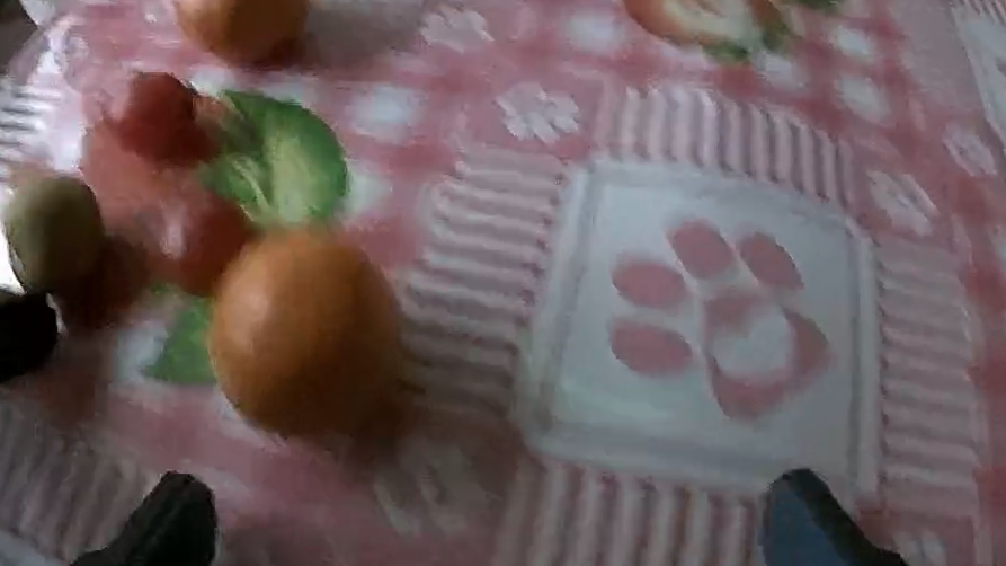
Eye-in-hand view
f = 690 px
Compared with the smaller red tomato at 150,115, does the orange at 306,344 have more room between it and the photo's bottom edge?
No
In standard image coordinates, where y grows downward, which of the smaller red tomato at 150,115 or the orange at 306,344 has the smaller y value?
The smaller red tomato
To keep a tool well away from the small fruit at 50,222, on which side of the orange at 306,344 should it wait, left or right in the image?
Right
In an upside-down mirrored copy of this picture, flipped only top to bottom, which half holds the smaller red tomato at 150,115: right or left?
Left
If the robot exchanged the positions of the orange at 306,344 and the small fruit at 50,222, would the orange at 306,344 appear on the left or right of the small fruit at 50,222?
Left
